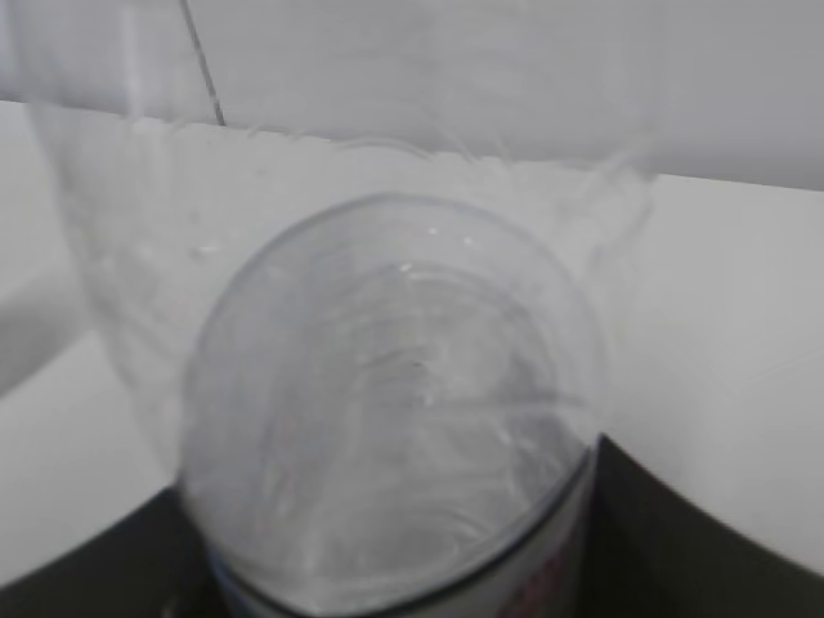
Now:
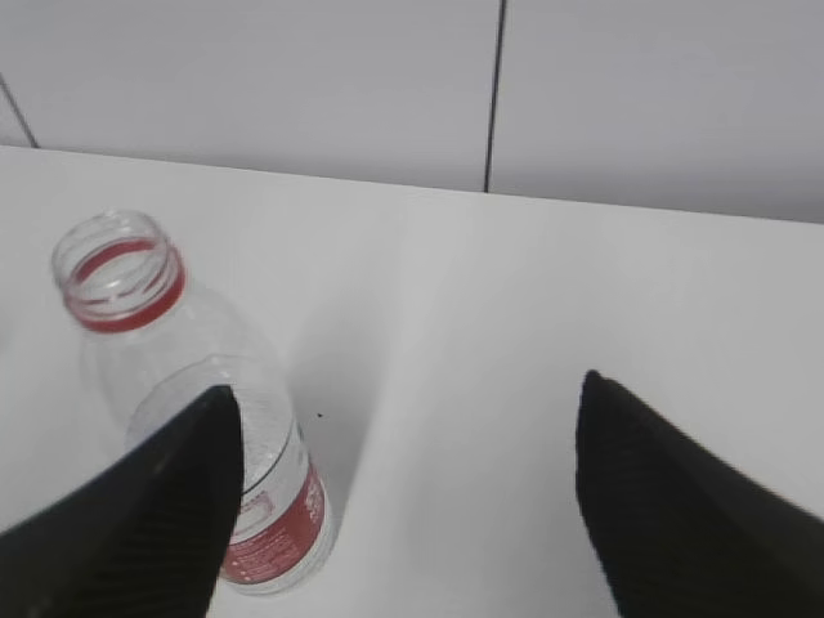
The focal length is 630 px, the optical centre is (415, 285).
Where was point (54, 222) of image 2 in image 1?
[211, 198]
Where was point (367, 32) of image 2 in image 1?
out of view
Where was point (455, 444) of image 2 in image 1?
out of view
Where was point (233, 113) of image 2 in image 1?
[445, 75]
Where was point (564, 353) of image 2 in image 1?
out of view
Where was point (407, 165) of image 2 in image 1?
[690, 150]
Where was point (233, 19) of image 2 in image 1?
out of view
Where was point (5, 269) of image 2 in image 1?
[138, 241]
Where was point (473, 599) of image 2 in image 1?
out of view
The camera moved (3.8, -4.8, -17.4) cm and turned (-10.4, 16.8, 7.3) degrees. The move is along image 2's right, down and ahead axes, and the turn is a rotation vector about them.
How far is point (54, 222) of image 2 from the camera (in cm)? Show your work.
In image 1: (211, 198)
Lens distortion: small
With the camera's turn undone = (211, 198) rotated by (10.4, -16.8, -7.3) degrees = (-58, 98)
Parallax in y = 98 - 222 = -124 px
Pixels from centre = 98 - 285 = -187 px
Depth = (focal length * move down - pixels from centre * move ahead) / parallax = (630 * (-4.8) - (-187) * (-17.4)) / (-124) = (-3024 - 3253.8) / (-124) = -6277.8 / (-124) = 50.6 cm
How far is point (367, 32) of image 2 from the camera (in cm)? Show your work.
In image 1: out of view, so can't triangulate
Estimated depth ~ 44.2 cm
